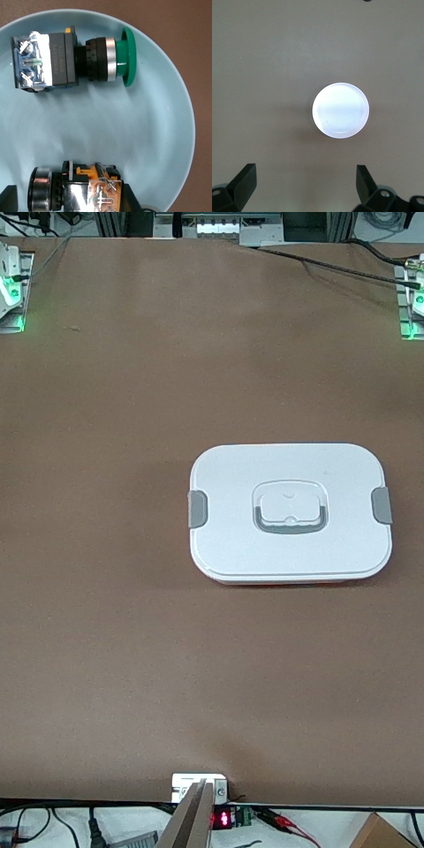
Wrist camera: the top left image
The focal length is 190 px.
The camera depth at the orange switch at (75,194) is 5 inches.
